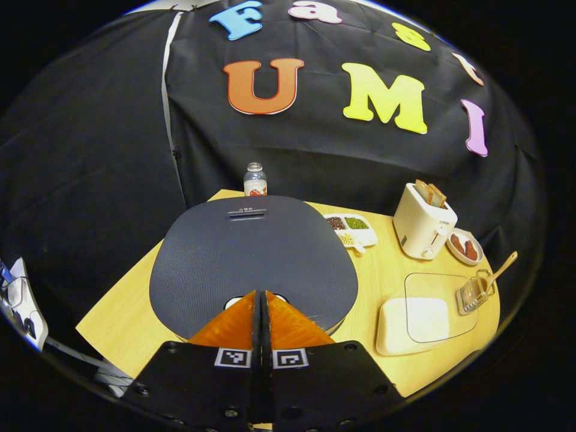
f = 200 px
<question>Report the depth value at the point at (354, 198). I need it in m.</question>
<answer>0.708 metres or so.</answer>
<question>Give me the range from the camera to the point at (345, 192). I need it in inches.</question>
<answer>Somewhere near 27.7 inches.</answer>
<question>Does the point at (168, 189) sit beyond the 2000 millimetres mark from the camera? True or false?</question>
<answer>false</answer>
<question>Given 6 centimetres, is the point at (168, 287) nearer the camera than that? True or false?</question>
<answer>false</answer>
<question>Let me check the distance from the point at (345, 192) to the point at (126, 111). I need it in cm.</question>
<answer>Close to 92.7 centimetres.</answer>
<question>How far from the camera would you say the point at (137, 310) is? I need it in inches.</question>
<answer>Depth: 9.0 inches.</answer>
